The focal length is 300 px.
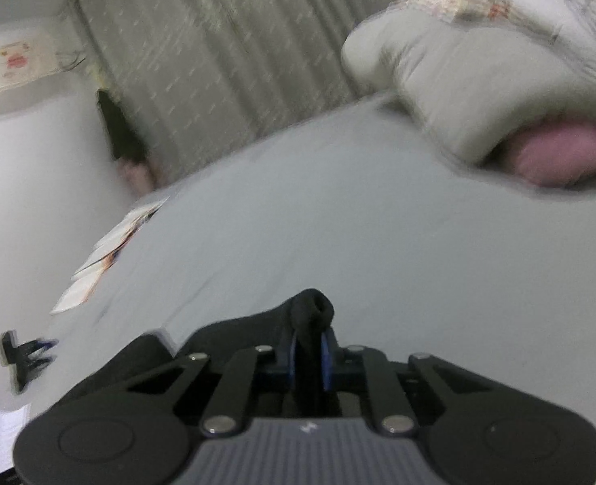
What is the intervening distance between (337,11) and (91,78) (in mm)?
2089

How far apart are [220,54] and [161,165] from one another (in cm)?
103.8

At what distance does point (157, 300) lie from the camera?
50.6 centimetres

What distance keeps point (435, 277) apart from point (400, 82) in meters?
0.396

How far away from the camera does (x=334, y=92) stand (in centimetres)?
197.2

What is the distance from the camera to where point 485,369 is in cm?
17.8

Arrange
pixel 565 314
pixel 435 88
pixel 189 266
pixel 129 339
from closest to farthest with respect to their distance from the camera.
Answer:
pixel 565 314, pixel 435 88, pixel 129 339, pixel 189 266

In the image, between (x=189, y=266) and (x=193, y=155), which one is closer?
(x=189, y=266)

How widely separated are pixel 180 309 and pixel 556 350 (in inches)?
19.03

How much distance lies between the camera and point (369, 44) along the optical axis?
0.562 meters

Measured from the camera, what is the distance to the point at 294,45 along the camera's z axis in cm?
181.0

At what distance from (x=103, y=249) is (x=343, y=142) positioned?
1.002m

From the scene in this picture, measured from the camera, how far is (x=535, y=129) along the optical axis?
0.271 m

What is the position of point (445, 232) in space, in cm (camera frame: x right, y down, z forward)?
(17.3, -1.4, 32.5)

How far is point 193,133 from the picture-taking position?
2.188 meters

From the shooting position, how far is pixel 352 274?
0.339 m

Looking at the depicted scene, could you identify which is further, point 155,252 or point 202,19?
point 202,19

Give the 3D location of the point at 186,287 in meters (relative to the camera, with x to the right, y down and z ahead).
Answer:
(-0.194, 0.076, 0.494)

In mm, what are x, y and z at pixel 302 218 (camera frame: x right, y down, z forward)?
(8, -40, 510)

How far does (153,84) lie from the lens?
6.486 feet

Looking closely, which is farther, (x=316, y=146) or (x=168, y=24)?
(x=168, y=24)

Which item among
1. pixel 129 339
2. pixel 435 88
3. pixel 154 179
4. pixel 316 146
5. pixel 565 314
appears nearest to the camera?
pixel 565 314

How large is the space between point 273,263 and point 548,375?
0.366m
